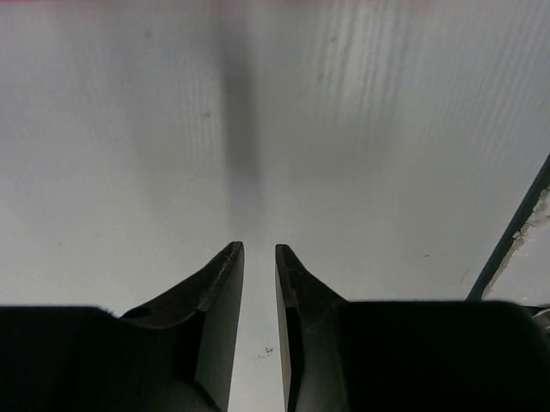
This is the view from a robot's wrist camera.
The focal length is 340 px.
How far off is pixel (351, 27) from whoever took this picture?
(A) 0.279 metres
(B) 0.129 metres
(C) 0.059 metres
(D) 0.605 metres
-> B
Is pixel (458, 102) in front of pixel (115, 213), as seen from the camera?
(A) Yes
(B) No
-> A
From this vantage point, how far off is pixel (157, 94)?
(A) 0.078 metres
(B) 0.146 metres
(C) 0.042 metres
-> B
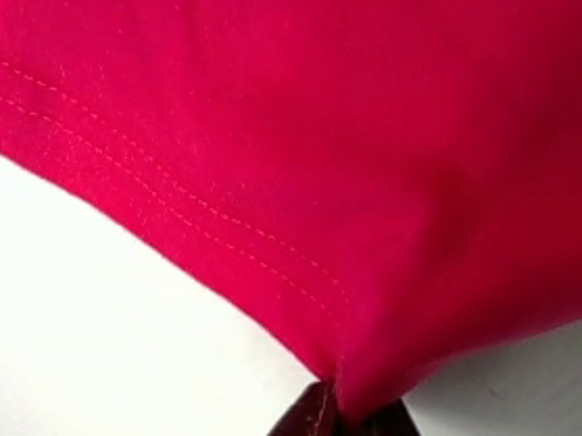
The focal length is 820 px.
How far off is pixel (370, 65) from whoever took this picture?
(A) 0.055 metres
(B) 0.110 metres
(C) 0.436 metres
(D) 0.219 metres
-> B
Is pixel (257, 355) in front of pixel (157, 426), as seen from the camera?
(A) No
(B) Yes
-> B
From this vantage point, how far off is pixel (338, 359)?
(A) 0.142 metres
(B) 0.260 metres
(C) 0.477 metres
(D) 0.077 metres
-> A
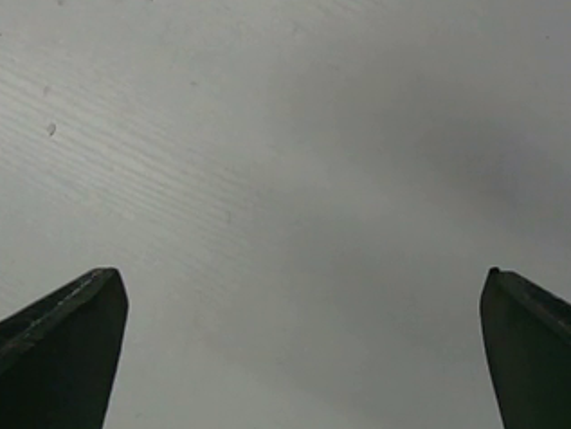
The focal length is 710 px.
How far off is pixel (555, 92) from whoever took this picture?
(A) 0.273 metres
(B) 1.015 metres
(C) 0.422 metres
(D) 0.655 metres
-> A
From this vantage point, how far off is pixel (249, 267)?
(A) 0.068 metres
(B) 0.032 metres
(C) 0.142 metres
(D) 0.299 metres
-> D
